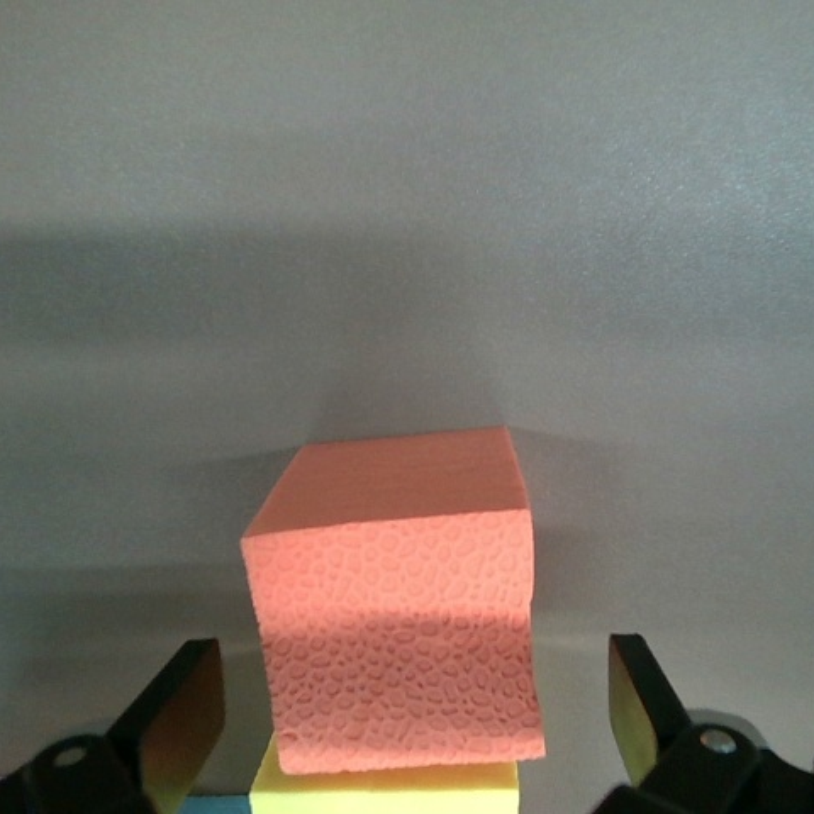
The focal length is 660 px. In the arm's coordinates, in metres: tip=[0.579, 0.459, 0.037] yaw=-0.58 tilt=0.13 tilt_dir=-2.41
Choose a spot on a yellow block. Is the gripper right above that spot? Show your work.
Yellow block: at (440, 789)
Where the gripper would land: (417, 648)
Gap right in the image: about 0.007 m
Gap up in the image: about -0.019 m
Image right, in the arm's axes = (cos(yaw), sin(yaw)) = (cos(-0.58), sin(-0.58)) = (0.836, -0.548)
Image up, in the arm's axes = (-sin(yaw), cos(yaw)) = (0.548, 0.836)
Move = gap right * image right + gap up * image up = 0.007 * (0.836, -0.548) + (-0.019) * (0.548, 0.836) = (-0.005, -0.020) m
Target = tip + move = (0.579, 0.459) + (-0.005, -0.020) = (0.574, 0.439) m
Length of the move = sqrt((-0.005)^2 + (-0.020)^2) = 0.021 m
Lined up (within 0.02 m)? 0.021 >= 0.02, so no
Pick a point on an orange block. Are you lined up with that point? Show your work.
Orange block: at (385, 546)
Where the gripper would land: (417, 648)
Gap right in the image: about -0.003 m
Gap up in the image: about 0.040 m
Image right, in the arm's axes = (cos(yaw), sin(yaw)) = (cos(-0.58), sin(-0.58)) = (0.836, -0.548)
Image up, in the arm's axes = (-sin(yaw), cos(yaw)) = (0.548, 0.836)
Move = gap right * image right + gap up * image up = -0.003 * (0.836, -0.548) + 0.040 * (0.548, 0.836) = (0.019, 0.035) m
Target = tip + move = (0.579, 0.459) + (0.019, 0.035) = (0.598, 0.494) m
Length of the move = sqrt(0.019^2 + 0.035^2) = 0.040 m
Lined up (within 0.02 m)? 0.040 >= 0.02, so no
